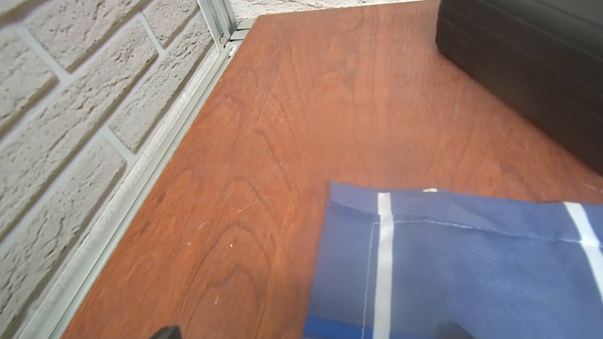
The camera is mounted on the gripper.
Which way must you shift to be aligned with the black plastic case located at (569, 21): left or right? right
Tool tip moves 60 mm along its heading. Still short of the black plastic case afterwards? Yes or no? yes
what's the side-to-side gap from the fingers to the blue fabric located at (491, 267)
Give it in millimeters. right by 98 mm
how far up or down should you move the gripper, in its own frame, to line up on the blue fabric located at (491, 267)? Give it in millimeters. down by 21 mm
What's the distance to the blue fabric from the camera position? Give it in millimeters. about 148 mm
